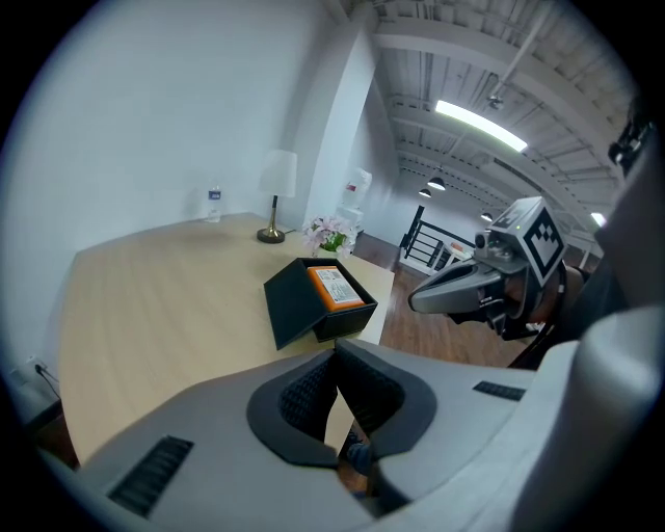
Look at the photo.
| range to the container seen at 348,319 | 30.3 cm. |
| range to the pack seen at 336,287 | 35.3 cm. |
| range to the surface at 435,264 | 285.1 cm. |
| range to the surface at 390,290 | 57.1 cm. |
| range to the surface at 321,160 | 103.6 cm. |
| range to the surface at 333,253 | 53.0 cm. |
